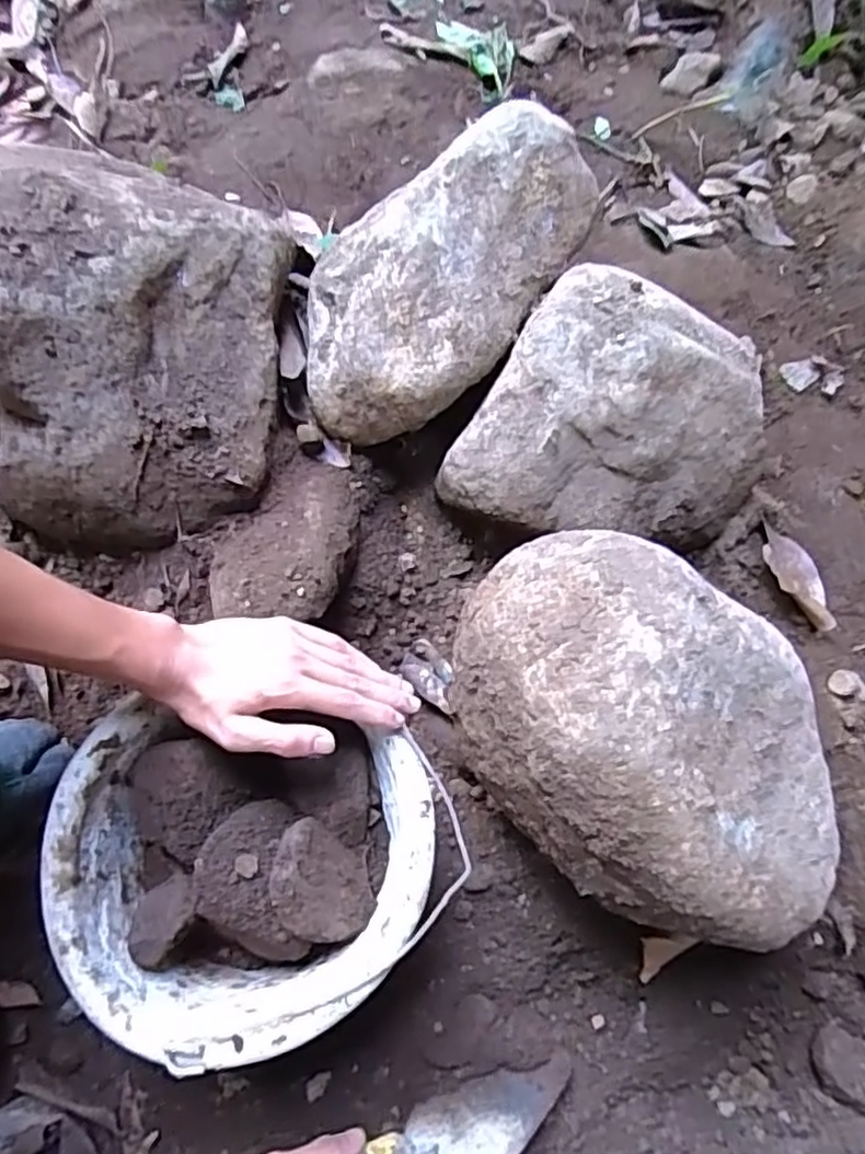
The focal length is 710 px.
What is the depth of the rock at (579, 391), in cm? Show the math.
Endpoints: (670, 292), (528, 531)
Real size ≈ 22.4 cm
Size in pixels = √((670 - 528)² + (531 - 292)²) = 278 px
Distance = focal length · real size / size in pixels = 710 · 22.4 / 278 = 57.2 cm
